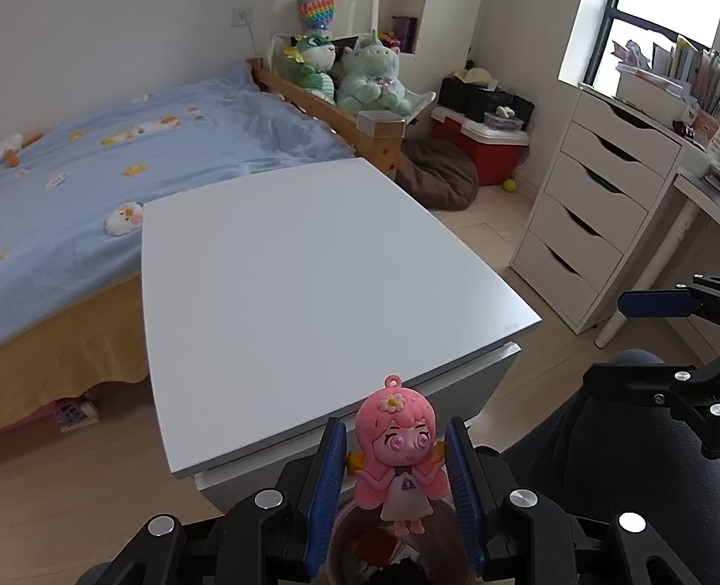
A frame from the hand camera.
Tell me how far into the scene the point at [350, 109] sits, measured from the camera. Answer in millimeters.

1184 mm

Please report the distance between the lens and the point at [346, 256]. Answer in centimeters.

36.9 cm

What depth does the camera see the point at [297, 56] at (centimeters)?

107.9 cm

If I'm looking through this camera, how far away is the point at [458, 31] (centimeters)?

140.2 cm

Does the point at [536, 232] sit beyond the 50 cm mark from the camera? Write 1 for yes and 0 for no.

1

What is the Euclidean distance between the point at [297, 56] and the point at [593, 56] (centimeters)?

138.0 cm

